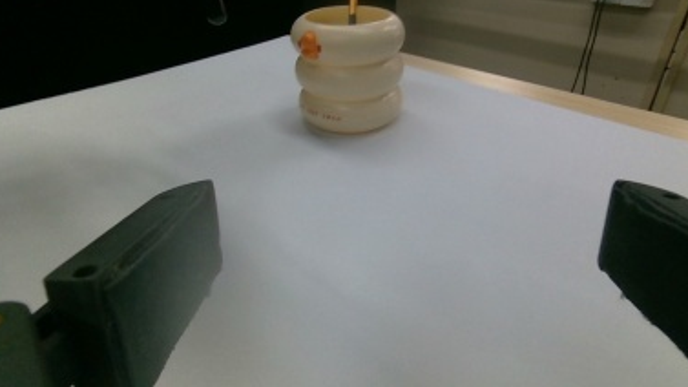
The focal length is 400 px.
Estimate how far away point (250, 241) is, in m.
0.25
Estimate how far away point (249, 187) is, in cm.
30.4
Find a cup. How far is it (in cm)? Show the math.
Position in the image: (349, 70)
Edge pixels: (296, 69), (402, 69)
Span in pixels = 402 - 296 = 106 px
True span ≈ 9.6 cm
Distance from the camera = focal length * true span / span in pixels = 400 * 9.6 / 106 = 36.2 cm
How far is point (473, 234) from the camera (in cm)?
25.5
